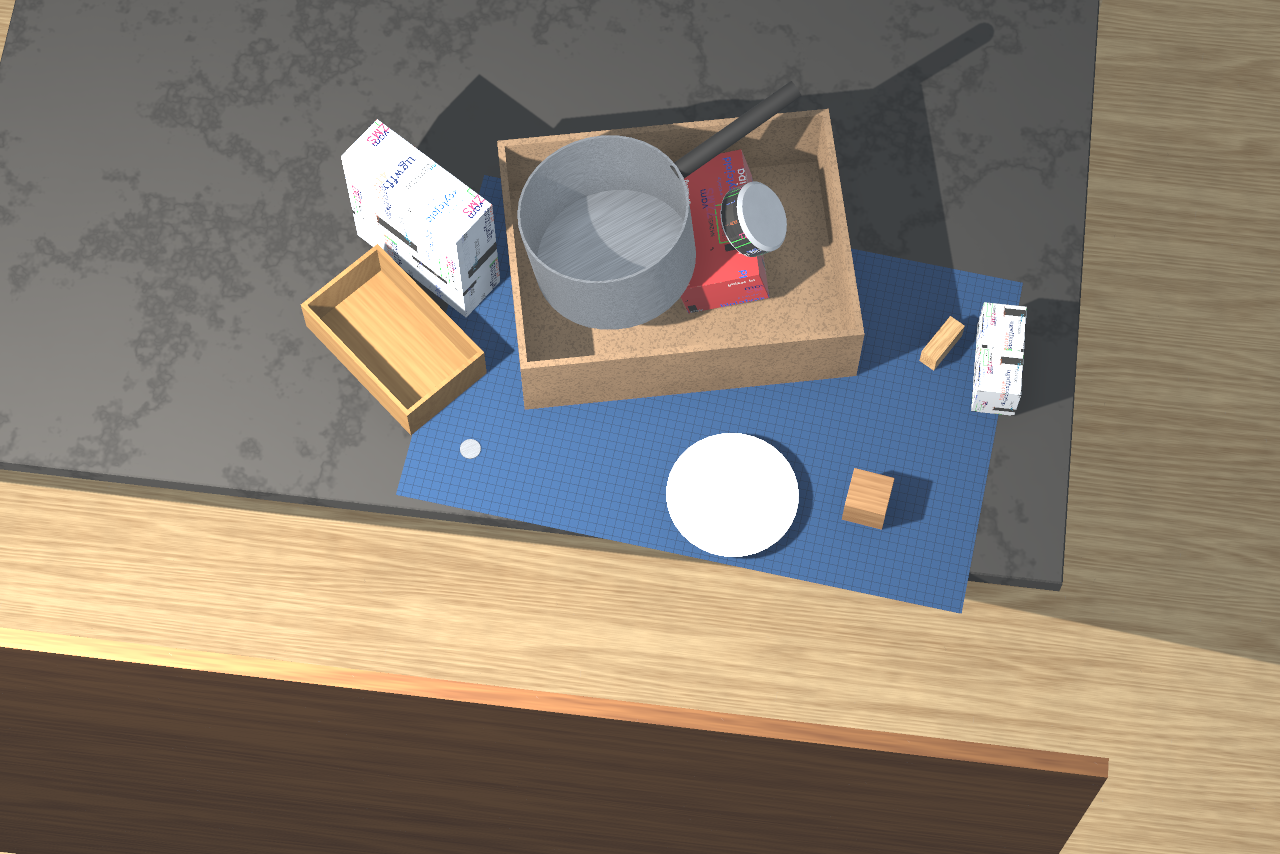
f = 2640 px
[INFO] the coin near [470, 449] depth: 10.3 ft
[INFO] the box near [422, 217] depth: 9.9 ft
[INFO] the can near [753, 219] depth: 10.1 ft
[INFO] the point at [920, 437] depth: 10.3 ft
